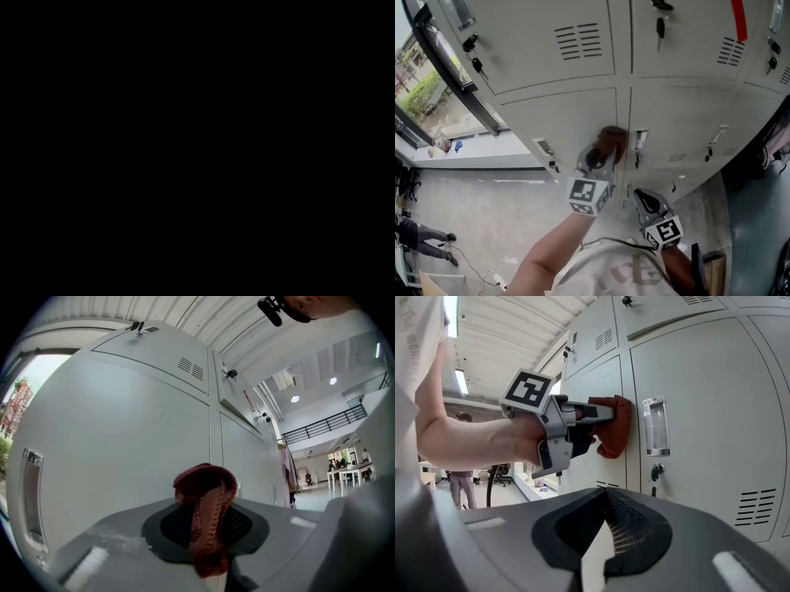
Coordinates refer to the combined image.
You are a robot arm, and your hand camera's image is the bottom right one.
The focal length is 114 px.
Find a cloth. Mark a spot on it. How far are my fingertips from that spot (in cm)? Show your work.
Where the fingertips would meet: at (598, 486), depth: about 10.7 cm
Cloth: at (612, 429), depth: about 20.9 cm
Ahead = object depth - fingertip depth = 20.9 - 10.7 = 10.2 cm
Right of the fingertips: about 2.0 cm
Down from the fingertips: about -5.9 cm
Straight-line distance = sqrt(ahead^2 + right^2 + down^2) = sqrt(10.2^2 + 2.0^2 + (-5.9)^2) = 12.0 cm
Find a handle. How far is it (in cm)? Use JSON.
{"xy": [655, 427], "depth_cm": 20.5}
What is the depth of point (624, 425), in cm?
21.0
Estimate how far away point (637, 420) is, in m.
0.23
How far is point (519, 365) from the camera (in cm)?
195.7
